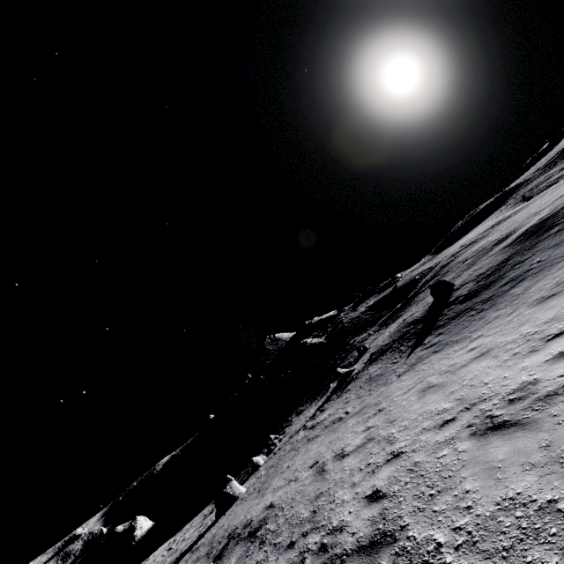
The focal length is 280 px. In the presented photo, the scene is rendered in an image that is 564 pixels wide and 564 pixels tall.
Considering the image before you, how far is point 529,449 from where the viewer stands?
343 cm

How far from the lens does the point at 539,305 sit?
7926 mm

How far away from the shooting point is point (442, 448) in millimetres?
4867

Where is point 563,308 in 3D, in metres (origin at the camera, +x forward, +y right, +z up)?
(6.57, 6.56, -0.63)

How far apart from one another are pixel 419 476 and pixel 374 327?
34.1 m

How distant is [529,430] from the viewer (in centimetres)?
372

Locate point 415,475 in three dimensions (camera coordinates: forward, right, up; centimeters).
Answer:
(475, 225, -326)

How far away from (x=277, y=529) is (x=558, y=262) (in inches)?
496

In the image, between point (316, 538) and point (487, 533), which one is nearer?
point (487, 533)

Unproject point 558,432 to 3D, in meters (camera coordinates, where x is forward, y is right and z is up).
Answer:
(3.33, 3.26, -1.77)

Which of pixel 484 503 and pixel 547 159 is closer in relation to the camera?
pixel 484 503

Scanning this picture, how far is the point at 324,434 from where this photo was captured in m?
12.8

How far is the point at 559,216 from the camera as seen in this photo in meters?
14.7

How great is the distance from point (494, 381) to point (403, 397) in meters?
3.96

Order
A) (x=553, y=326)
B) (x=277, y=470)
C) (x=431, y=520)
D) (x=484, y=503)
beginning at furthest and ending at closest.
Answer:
1. (x=277, y=470)
2. (x=553, y=326)
3. (x=431, y=520)
4. (x=484, y=503)

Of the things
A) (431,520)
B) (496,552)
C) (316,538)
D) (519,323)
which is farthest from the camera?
(519,323)

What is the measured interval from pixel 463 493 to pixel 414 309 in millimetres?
21782

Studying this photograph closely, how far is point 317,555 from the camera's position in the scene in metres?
4.80

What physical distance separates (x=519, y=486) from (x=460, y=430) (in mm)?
2020

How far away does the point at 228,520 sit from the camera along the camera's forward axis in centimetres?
1234

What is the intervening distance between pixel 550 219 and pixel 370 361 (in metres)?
13.4

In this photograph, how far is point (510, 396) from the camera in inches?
191

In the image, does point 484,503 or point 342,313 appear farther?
point 342,313
